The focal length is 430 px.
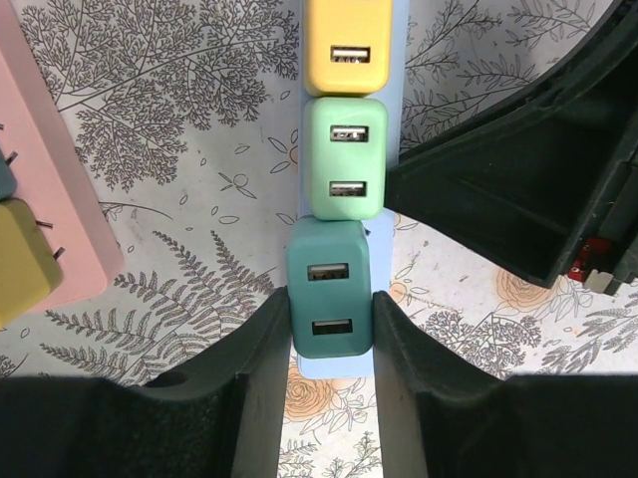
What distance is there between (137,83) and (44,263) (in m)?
0.088

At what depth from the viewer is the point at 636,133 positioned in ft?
0.377

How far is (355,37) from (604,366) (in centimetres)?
25.7

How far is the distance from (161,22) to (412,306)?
186 millimetres

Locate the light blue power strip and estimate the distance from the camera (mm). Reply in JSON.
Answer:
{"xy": [382, 234], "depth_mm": 196}

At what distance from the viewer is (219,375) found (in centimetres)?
7.7

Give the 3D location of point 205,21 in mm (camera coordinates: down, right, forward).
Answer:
(-97, -50, 192)

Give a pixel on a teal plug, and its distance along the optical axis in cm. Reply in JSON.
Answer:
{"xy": [331, 300], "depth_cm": 13.0}

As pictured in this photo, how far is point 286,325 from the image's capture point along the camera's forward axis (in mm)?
132

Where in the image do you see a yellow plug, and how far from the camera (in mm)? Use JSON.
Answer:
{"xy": [346, 45], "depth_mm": 131}

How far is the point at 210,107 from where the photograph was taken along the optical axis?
20.3 cm

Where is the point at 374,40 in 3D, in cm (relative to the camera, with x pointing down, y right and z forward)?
(-6.1, 1.7, 13.1)

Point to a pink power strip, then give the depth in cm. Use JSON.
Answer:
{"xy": [66, 199], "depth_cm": 18.3}

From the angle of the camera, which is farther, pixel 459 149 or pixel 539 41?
pixel 539 41

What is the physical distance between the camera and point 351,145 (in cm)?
13.9

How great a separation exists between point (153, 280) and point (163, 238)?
0.078ft

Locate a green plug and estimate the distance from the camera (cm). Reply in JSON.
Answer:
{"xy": [344, 158], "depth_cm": 14.0}

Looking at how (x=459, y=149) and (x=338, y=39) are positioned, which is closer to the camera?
(x=338, y=39)

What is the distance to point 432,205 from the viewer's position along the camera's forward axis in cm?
17.4

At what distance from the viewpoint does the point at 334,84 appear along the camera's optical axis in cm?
13.4

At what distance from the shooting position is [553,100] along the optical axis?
130 millimetres

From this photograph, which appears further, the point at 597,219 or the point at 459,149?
the point at 459,149
